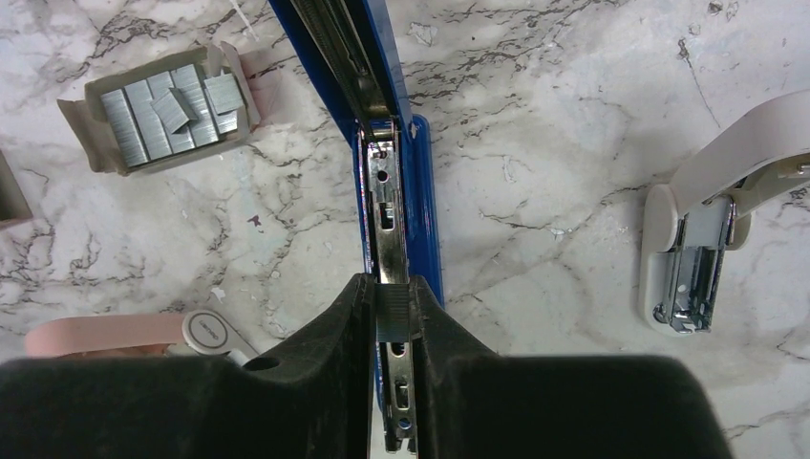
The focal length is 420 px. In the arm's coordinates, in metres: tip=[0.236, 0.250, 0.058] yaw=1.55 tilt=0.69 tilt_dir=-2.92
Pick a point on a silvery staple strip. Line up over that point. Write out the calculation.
Silvery staple strip: pixel (114, 99)
Spot straight below the gripper: (394, 281)
Gap right in the image ≈ -0.138 m
Gap up in the image ≈ 0.070 m
Image right, in the arm's axes = (cos(yaw), sin(yaw)) = (cos(1.55), sin(1.55)) = (0.021, 1.000)
Image up, in the arm's axes = (-sin(yaw), cos(yaw)) = (-1.000, 0.021)
Move = gap right · image right + gap up · image up = -0.138 · (0.021, 1.000) + 0.070 · (-1.000, 0.021) = (-0.073, -0.137) m
Target = tip + move = (0.236, 0.250) + (-0.073, -0.137) = (0.163, 0.113) m
Length of the move = √((-0.073)² + (-0.137)²) = 0.155 m
Lined up before moving (within 0.02 m)? 0.155 ≥ 0.02, so no
